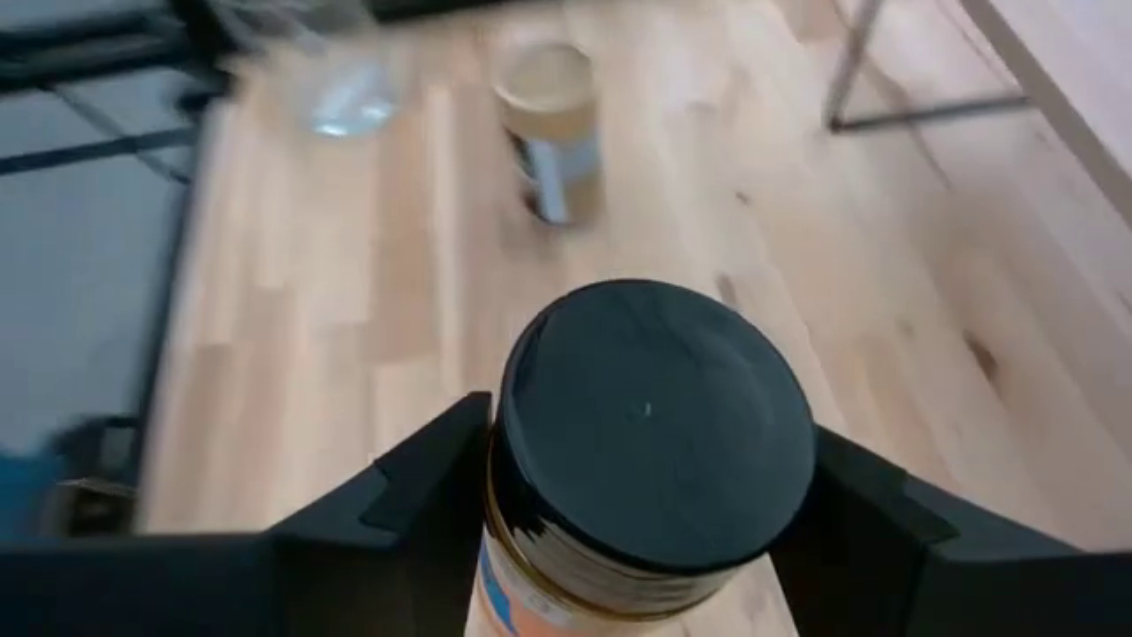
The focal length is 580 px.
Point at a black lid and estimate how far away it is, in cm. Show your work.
Position in the image: (658, 423)
Endpoints: (529, 326), (784, 525)
Apparent span = sqrt((784 - 529)^2 + (525 - 326)^2) = 323 px
True span ≈ 4.2 cm
Distance from the camera = focal length * true span / apparent span = 580 * 4.2 / 323 = 7.5 cm
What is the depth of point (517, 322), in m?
0.370
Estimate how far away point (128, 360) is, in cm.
130.7
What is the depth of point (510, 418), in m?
0.075
